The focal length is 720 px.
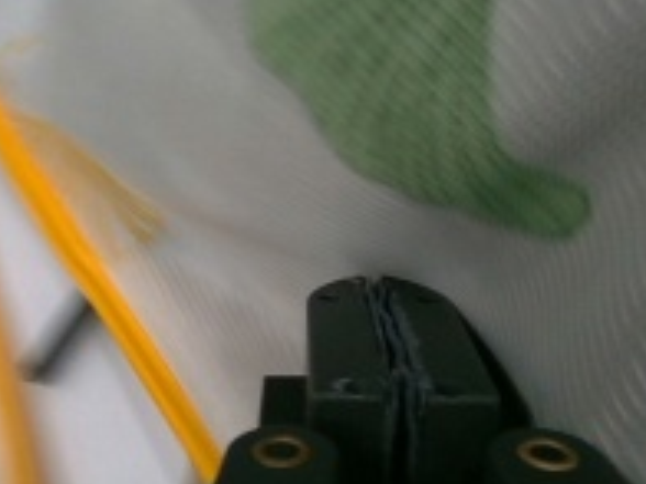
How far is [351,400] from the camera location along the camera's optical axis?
0.076 meters

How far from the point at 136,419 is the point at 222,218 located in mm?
45

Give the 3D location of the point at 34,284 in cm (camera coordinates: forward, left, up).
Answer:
(15.7, 6.4, -1.0)

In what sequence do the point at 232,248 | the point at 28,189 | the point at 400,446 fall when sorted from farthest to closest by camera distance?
the point at 28,189, the point at 232,248, the point at 400,446

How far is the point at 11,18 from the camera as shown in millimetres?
182

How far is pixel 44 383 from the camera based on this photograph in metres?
0.149

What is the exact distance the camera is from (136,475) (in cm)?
14.0

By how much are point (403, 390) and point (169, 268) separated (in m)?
0.079

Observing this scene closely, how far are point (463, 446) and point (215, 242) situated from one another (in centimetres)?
7.8

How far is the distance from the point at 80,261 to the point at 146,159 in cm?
2.7

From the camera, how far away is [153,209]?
159 millimetres

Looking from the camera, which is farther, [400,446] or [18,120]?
[18,120]

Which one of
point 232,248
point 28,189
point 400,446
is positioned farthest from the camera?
point 28,189

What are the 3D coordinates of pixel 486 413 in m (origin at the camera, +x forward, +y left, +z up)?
(0.074, -0.017, -0.018)

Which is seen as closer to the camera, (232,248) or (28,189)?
(232,248)

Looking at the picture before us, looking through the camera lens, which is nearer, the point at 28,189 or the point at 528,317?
the point at 528,317

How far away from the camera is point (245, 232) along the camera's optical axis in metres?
0.135

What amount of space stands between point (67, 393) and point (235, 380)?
1.80 inches

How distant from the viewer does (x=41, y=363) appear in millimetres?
150

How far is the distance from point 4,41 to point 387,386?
150 millimetres

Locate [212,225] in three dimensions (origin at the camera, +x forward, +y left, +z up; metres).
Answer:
(0.142, 0.022, 0.003)

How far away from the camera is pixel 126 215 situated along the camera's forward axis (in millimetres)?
160

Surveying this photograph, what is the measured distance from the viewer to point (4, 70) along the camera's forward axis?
17.8 cm
